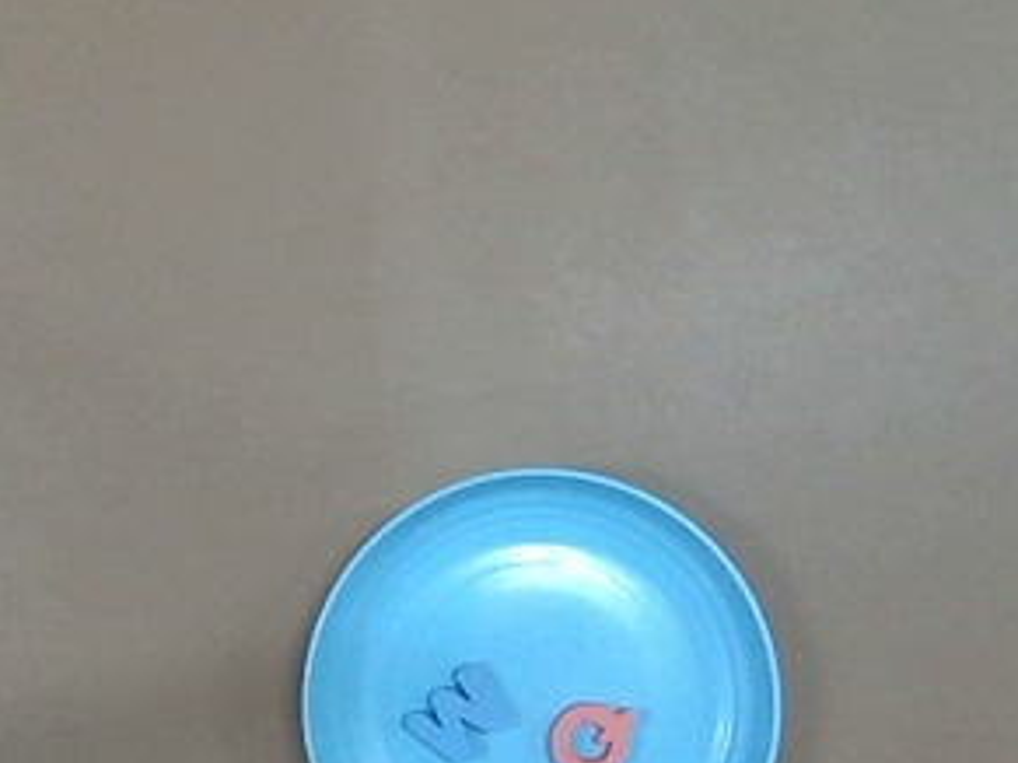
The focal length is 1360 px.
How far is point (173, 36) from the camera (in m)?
0.594
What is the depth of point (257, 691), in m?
0.594
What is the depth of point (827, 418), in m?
0.577
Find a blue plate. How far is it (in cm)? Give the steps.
Location: (543, 666)
Endpoints: (306, 707), (778, 707)
Size in pixels = 778 − 306 = 472 px
Physical size ≈ 19.7 cm
Distance = focal length × physical size / size in pixels = 1360 × 19.7 / 472 = 56.8 cm
